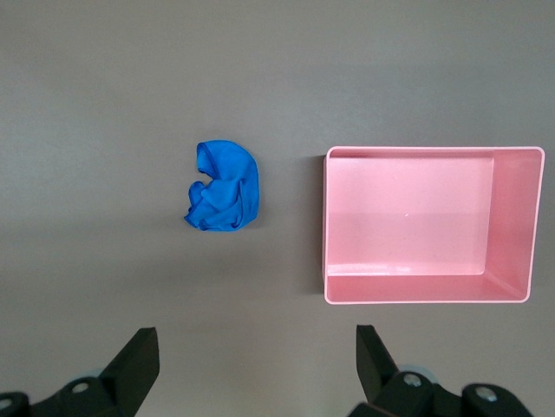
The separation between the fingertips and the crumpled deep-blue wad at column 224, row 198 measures 42 cm.
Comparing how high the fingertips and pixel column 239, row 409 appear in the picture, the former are higher.
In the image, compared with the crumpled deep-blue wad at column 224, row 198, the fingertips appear lower.
